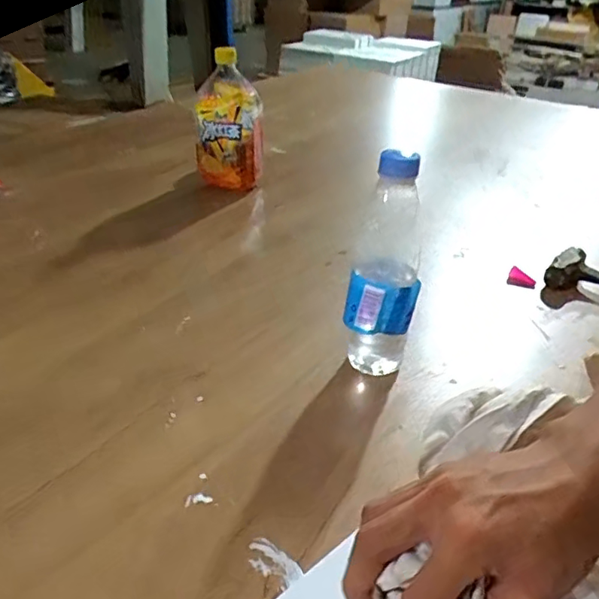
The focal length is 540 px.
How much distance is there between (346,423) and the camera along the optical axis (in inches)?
18.06

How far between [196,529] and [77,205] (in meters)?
0.700

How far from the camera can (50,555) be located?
340mm

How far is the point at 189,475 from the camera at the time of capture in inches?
15.73

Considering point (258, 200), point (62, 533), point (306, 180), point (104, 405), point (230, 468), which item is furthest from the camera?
point (306, 180)

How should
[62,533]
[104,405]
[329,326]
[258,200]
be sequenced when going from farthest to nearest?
1. [258,200]
2. [329,326]
3. [104,405]
4. [62,533]

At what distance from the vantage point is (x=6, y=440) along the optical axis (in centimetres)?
41.1

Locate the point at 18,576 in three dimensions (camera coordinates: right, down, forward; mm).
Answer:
(-171, 168, 328)

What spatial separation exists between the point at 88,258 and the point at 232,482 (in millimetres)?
375

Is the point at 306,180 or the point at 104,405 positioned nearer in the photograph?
the point at 104,405

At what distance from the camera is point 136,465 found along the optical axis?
0.404 m

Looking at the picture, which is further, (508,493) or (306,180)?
(306,180)

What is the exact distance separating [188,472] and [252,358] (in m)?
0.147

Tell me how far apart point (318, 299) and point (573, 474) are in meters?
0.382

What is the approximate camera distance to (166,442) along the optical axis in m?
0.424

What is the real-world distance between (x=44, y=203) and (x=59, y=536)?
0.644m

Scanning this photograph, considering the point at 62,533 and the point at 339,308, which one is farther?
the point at 339,308

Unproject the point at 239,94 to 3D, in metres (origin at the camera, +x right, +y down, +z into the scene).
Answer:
(-0.091, -0.313, 0.825)

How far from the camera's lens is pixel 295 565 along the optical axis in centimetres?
34.4

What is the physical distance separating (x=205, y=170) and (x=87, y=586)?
64.5 cm

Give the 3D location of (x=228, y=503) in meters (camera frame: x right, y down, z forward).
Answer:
(-0.050, 0.143, 0.379)

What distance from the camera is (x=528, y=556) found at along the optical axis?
0.819 ft

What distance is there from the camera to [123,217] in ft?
2.453
